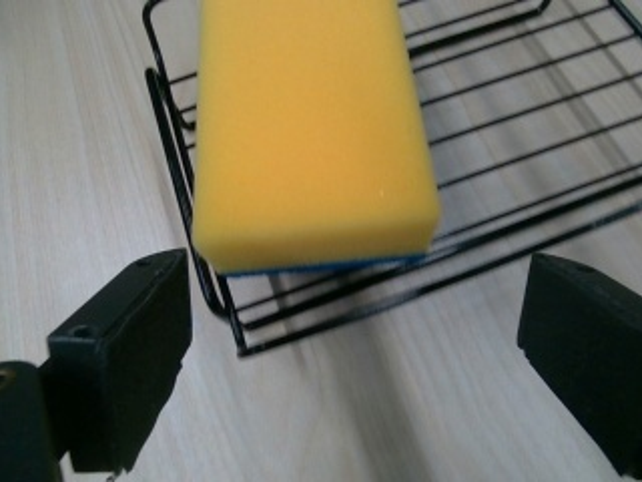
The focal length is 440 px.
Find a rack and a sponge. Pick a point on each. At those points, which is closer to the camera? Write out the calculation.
Rack: at (580, 129), depth ≈ 20.2 cm
Sponge: at (309, 129), depth ≈ 12.8 cm
Compare the depths: 12.8 < 20.2
Answer: sponge
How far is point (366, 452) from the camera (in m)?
0.159
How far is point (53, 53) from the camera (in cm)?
24.5
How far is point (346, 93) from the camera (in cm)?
13.2
